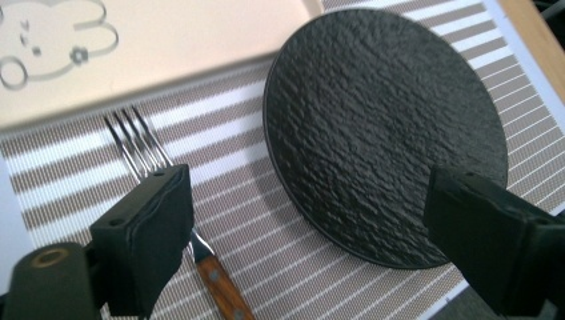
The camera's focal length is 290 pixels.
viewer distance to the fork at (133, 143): 189 millimeters
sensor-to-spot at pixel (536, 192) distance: 273 millimeters
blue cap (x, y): not in the image
